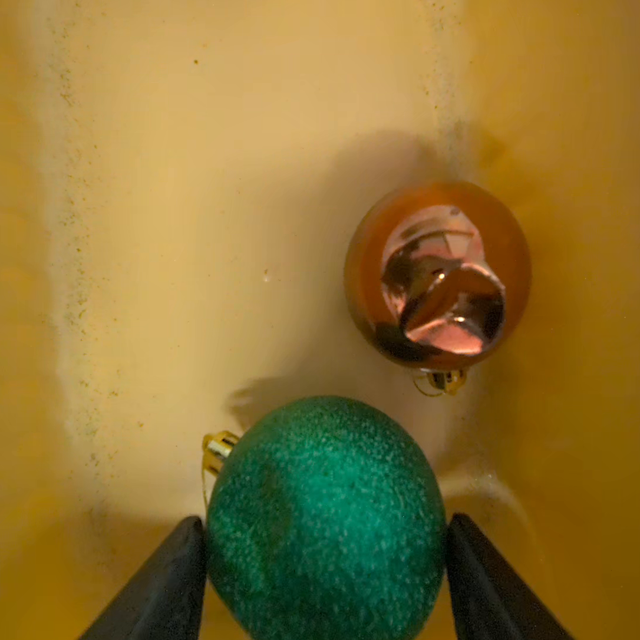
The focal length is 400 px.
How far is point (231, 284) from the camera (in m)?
0.128
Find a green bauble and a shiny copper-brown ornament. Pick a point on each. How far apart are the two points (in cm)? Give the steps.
Green bauble: pixel (327, 503), depth ≈ 7.6 cm
Shiny copper-brown ornament: pixel (438, 257), depth ≈ 8.9 cm
Difference across the image ≈ 5.2 cm
Depth difference = 8.9 - 7.6 = 1.3 cm
Distance = √(difference across the image² + depth difference²) = √(5.2² + 1.3²) = 5.4 cm
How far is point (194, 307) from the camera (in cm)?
12.8
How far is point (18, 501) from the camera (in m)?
0.108
